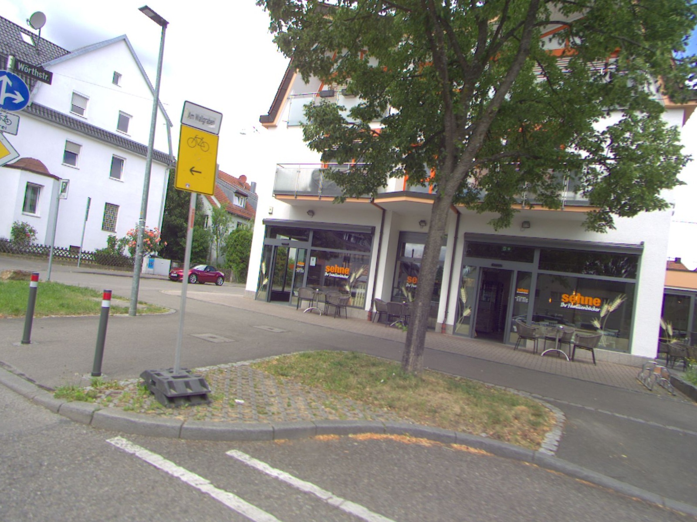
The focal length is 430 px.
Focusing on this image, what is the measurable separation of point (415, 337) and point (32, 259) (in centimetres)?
2343

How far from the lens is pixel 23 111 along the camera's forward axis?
23.1ft

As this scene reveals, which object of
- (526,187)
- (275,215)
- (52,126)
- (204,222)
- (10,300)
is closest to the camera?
(526,187)

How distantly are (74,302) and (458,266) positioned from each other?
10.3m

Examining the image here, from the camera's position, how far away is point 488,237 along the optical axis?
1282 cm

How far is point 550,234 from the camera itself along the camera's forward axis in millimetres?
12349

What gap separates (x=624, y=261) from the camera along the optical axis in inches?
550

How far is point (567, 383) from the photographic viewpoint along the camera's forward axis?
763 centimetres

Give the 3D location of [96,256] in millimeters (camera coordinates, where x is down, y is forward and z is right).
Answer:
(-222, 24745, -14592)

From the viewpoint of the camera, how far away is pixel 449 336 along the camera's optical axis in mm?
12568

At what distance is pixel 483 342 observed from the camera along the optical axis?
12.3 metres

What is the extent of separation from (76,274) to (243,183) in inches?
1183

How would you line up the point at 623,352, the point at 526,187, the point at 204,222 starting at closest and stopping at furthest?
1. the point at 526,187
2. the point at 623,352
3. the point at 204,222

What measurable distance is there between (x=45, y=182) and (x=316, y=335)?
22.5 meters

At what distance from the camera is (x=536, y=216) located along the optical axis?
12.3 m

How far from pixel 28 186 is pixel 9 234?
283cm

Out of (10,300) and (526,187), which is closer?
(526,187)

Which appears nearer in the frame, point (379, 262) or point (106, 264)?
point (379, 262)

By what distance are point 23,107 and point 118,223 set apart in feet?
78.4

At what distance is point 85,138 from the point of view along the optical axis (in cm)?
2634

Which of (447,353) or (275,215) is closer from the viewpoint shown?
(447,353)

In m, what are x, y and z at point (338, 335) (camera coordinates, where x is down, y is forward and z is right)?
(1.65, 9.85, -0.24)

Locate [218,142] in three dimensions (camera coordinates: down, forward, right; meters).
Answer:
(-1.23, 4.63, -1.40)
